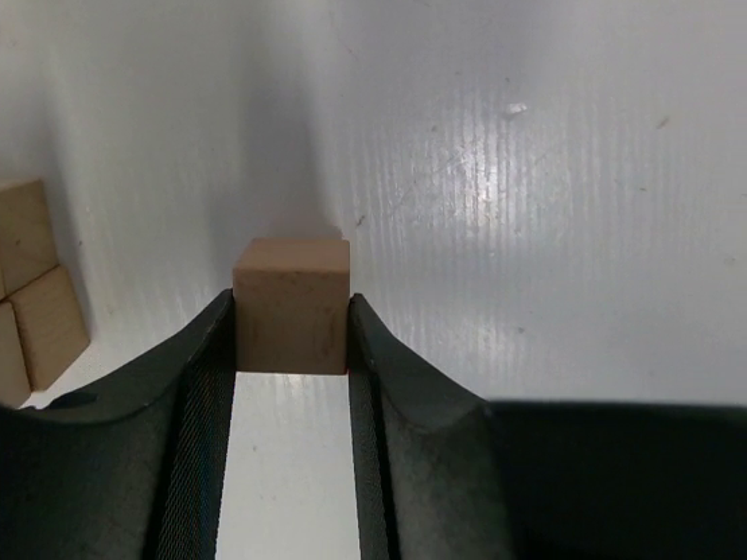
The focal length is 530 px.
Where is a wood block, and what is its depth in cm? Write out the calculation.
Location: (291, 283)
Edge pixels: (236, 306), (346, 306)
Apparent size = 346 - 236 = 110 px
Real size ~ 2.7 cm
Depth = focal length * real size / apparent size = 530 * 2.7 / 110 = 13.0 cm
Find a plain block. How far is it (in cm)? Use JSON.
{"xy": [18, 202], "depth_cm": 15.2}
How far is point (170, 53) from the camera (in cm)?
15.3
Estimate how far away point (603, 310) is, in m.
0.169
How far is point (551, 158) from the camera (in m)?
0.156
